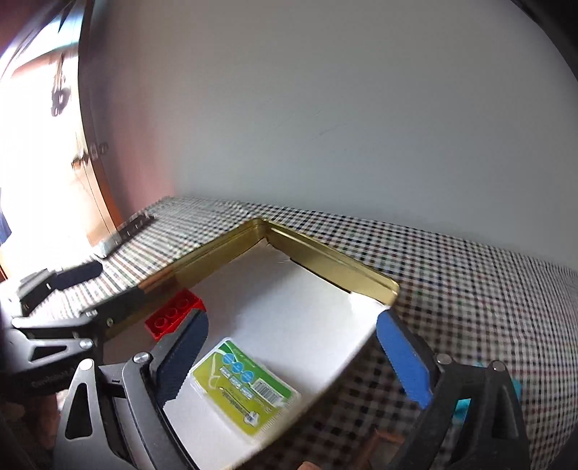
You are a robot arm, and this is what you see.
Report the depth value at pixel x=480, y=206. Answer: 23.4 centimeters.
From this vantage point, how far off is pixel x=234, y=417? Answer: 11.5 centimeters.
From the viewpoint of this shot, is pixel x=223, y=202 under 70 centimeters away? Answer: Yes.
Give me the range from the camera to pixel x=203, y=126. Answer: 36.7 centimeters.
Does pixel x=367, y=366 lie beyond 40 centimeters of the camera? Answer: No.
